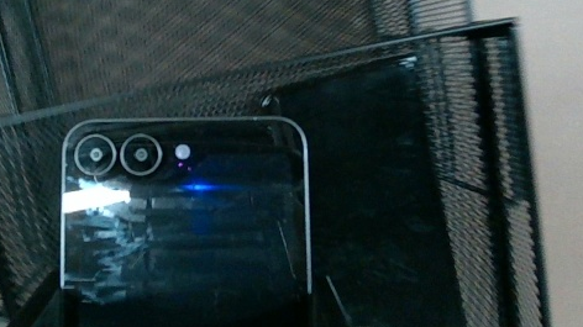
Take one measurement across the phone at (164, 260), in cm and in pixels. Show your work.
Real span ≈ 7.2 cm
Edge pixels: (62, 262), (310, 258)
Span in pixels = √((310 − 62)² + (262 − 258)²) = 248 px
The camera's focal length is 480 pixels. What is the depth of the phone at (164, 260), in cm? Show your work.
Distance = focal length × real span ÷ span in pixels = 480 × 7.2 ÷ 248 = 13.9 cm
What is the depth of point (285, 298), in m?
0.138
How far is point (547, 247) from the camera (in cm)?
37.1
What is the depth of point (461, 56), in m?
0.220
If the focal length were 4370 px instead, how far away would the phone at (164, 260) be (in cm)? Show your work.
Distance = focal length × real span ÷ span in pixels = 4370 × 7.2 ÷ 248 = 126.9 cm
